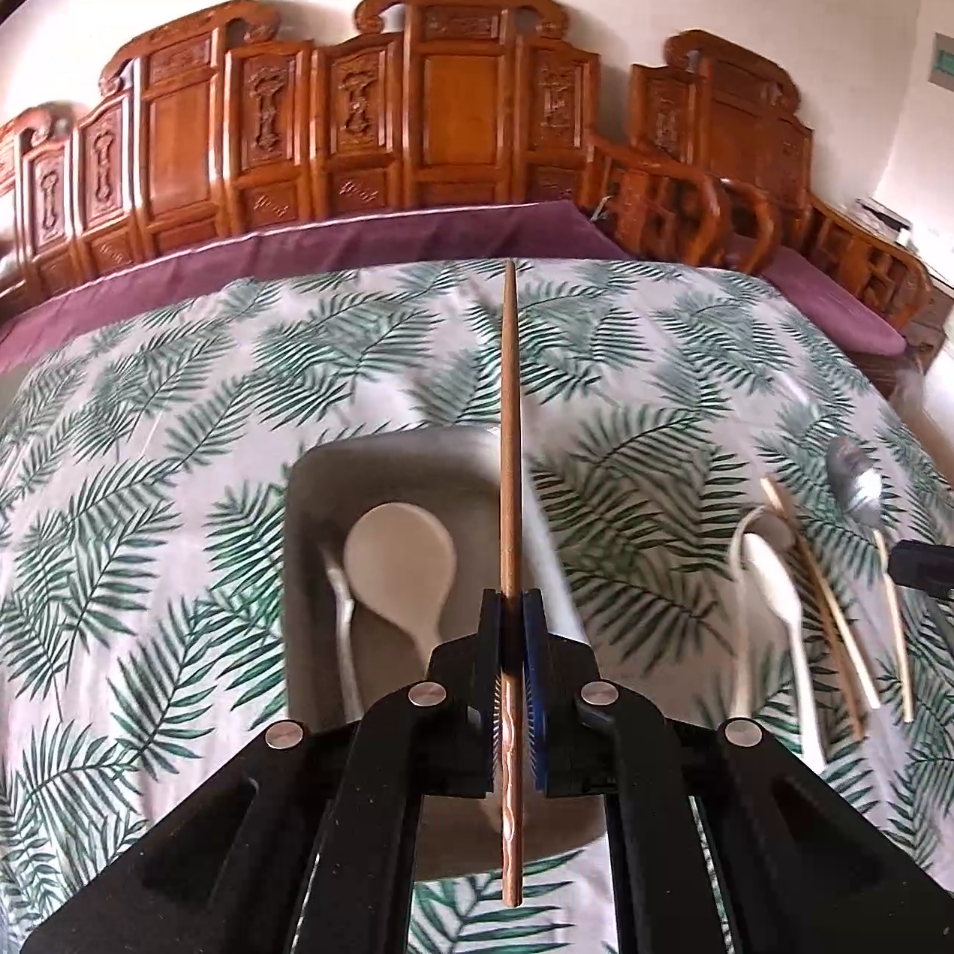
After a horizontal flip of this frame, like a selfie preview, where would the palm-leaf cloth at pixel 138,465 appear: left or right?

right

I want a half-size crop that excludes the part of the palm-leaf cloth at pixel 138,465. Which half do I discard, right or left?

left

